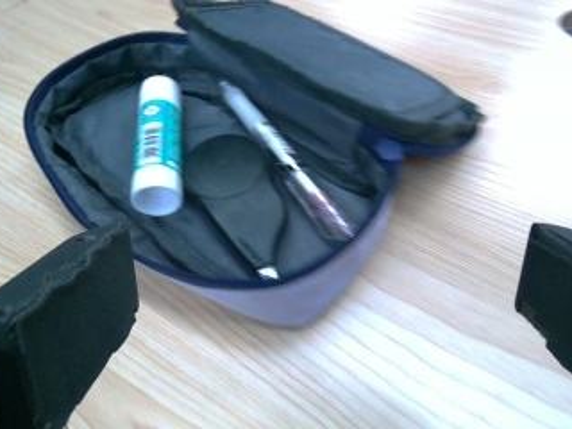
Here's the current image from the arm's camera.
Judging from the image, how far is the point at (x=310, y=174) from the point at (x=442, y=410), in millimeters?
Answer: The distance is about 129 mm.
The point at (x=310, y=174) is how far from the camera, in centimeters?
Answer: 21.6 cm or so.
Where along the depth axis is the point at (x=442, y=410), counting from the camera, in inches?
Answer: Roughly 6.2 in.
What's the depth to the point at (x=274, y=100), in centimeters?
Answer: That's 23.2 cm.
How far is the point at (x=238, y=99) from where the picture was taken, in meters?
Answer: It's about 0.245 m away.
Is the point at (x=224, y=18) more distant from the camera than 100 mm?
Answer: yep
